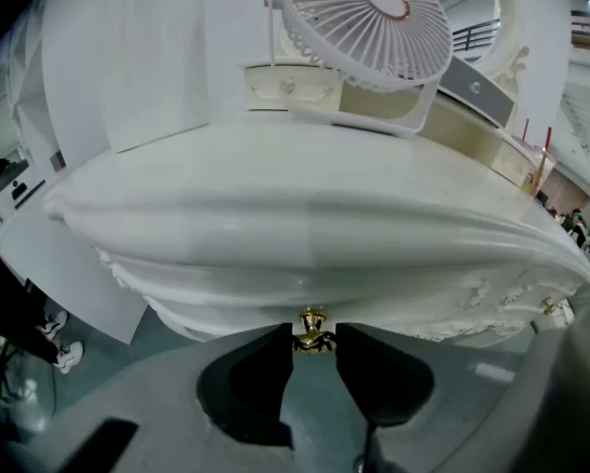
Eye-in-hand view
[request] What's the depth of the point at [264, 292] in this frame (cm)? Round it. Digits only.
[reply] 10
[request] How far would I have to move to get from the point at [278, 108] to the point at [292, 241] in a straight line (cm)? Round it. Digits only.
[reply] 29
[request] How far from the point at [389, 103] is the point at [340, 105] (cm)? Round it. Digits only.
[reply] 9
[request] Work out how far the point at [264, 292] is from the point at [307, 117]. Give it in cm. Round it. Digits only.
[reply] 13
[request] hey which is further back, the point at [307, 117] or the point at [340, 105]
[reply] point at [340, 105]
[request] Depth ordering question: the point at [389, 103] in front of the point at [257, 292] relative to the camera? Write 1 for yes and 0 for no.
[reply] 0
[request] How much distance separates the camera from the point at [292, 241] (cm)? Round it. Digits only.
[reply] 9
